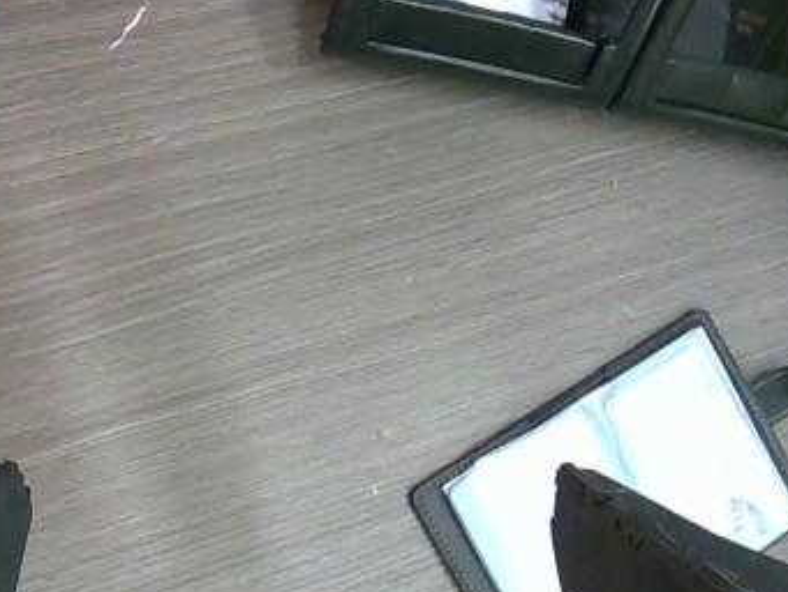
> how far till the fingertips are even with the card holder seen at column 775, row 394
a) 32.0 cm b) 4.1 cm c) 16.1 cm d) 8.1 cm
c
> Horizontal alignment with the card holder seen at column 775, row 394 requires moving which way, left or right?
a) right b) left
a
